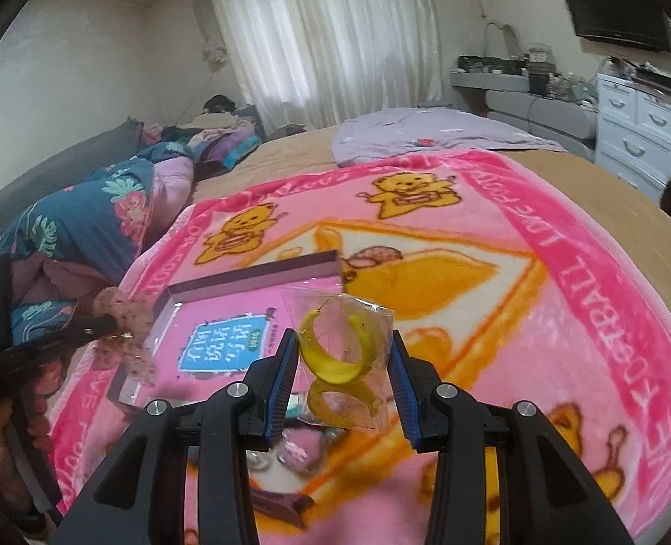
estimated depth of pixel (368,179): 63.0 centimeters
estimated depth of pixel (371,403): 11.7 centimeters
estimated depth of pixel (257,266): 38.8 centimeters
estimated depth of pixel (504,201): 42.7 centimeters
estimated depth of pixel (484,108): 200.1 centimeters
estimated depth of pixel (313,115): 239.8 centimeters
